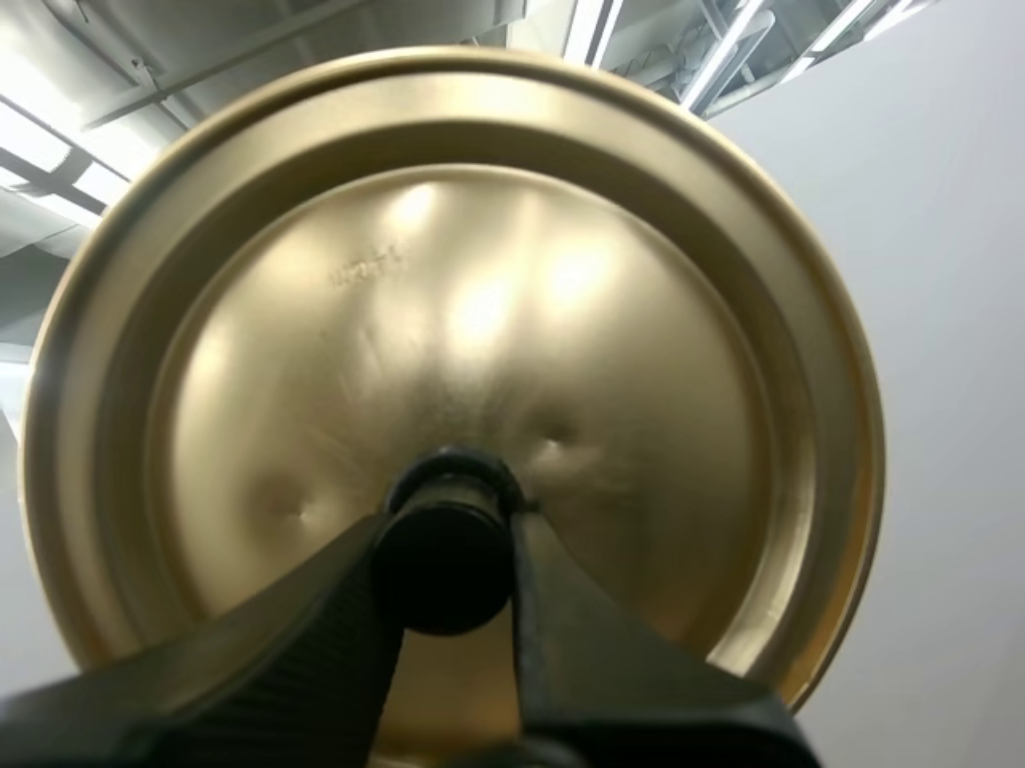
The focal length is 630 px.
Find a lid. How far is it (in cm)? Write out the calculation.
Pixel: (414, 252)
Edges: (43, 343), (874, 390)
Apparent size = sqrt((874 - 43)^2 + (390 - 343)^2) = 832 px
True size: about 19.0 cm
Depth = focal length * true size / apparent size = 630 * 19.0 / 832 = 14.4 cm
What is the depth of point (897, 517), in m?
0.463
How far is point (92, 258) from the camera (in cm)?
13.8
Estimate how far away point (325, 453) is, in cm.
15.2
